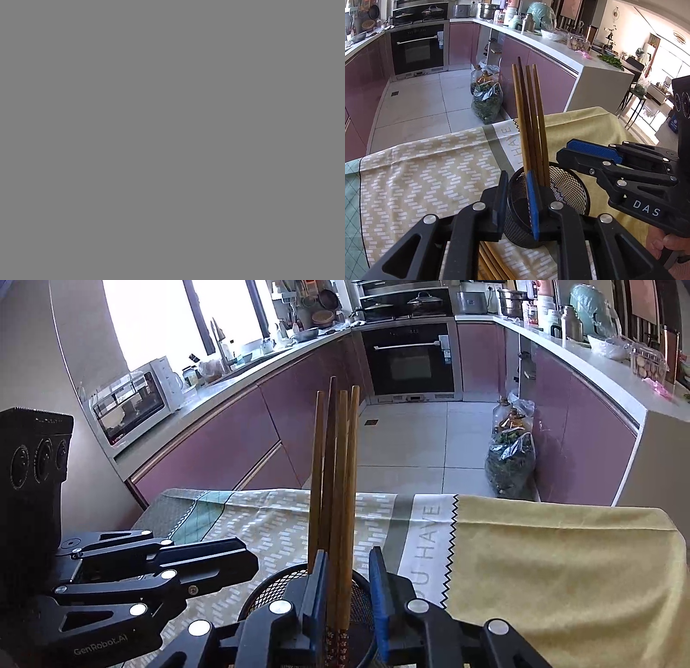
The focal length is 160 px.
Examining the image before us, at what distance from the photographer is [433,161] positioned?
257 millimetres

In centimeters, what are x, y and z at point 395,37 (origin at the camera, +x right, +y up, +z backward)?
(-153.1, 127.1, -128.3)

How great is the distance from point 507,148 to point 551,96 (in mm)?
600

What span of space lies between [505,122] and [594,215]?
25.7 cm

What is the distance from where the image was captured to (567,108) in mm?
740

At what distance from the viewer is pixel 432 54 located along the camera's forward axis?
1.76 meters

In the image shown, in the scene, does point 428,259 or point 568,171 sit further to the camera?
point 568,171

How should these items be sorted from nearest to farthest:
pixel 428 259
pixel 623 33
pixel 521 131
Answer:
1. pixel 428 259
2. pixel 521 131
3. pixel 623 33

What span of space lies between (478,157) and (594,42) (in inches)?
97.25

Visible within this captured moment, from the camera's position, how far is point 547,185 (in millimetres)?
177

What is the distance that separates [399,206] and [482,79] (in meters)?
1.48

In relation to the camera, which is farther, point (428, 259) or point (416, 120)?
point (416, 120)

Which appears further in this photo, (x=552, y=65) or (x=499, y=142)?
(x=552, y=65)

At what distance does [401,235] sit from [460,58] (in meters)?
2.37

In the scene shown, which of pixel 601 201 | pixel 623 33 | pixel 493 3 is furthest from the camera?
pixel 623 33

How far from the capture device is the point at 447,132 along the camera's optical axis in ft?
4.19

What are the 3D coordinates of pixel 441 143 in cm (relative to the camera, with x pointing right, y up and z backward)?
(-14.1, -0.7, -27.9)

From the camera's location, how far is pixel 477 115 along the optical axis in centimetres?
141.5

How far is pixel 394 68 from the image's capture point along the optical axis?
157.7cm

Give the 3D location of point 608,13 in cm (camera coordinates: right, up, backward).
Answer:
(253.9, 345.1, -286.9)

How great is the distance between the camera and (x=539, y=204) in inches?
3.26

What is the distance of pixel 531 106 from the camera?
0.518ft

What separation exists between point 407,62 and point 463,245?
2.42 m
